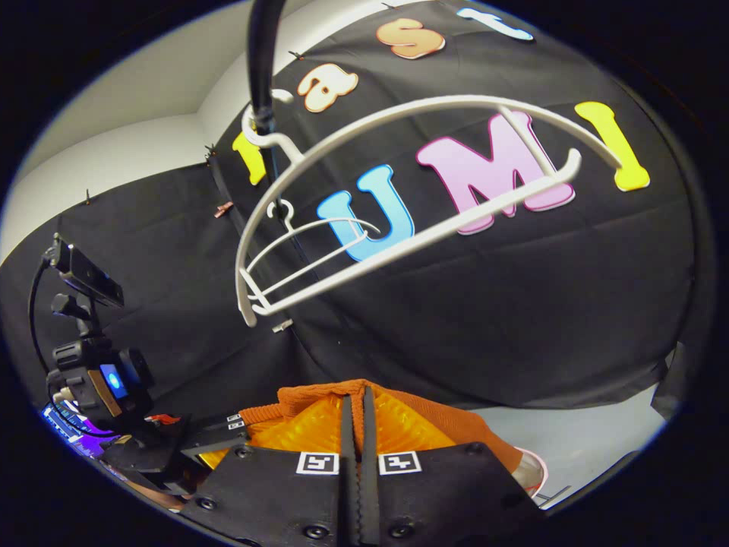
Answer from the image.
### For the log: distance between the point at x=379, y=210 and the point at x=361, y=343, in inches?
around 24.6 inches

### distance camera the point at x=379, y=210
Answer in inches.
around 31.2 inches

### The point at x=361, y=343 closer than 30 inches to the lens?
no

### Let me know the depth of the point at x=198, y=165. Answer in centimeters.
around 105.4 centimeters

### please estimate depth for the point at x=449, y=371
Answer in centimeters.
around 91.7 centimeters

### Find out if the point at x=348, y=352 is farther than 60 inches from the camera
no

